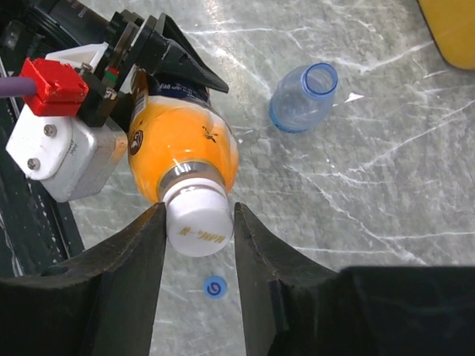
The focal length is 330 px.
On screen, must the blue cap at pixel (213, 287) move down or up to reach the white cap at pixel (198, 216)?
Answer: up
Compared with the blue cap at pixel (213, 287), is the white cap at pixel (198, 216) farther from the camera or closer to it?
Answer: closer
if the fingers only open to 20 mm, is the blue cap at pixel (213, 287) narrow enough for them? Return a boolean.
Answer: false
